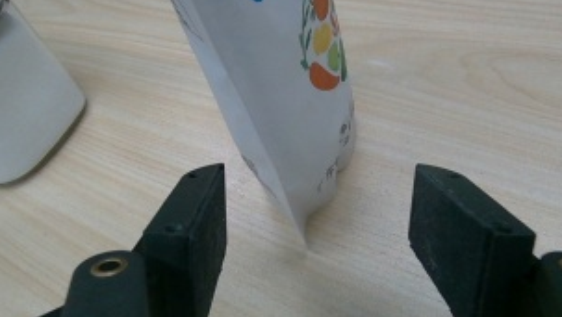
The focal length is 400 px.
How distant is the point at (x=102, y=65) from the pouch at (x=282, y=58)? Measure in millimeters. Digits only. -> 188
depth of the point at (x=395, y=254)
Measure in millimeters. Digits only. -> 142
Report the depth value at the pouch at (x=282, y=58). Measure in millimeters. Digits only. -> 106
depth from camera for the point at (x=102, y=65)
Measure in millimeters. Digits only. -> 254
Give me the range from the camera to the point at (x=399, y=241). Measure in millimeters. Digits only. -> 145
